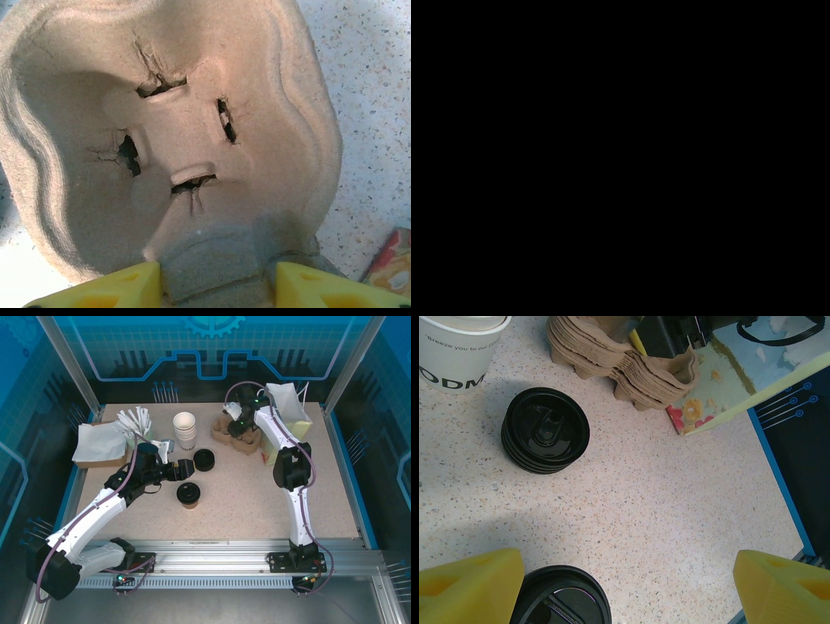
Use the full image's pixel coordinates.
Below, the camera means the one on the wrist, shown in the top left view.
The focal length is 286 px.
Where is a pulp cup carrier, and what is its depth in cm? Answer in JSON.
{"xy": [198, 101], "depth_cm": 13.6}
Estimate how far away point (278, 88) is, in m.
0.098
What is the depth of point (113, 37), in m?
0.104
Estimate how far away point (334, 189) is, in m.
0.096
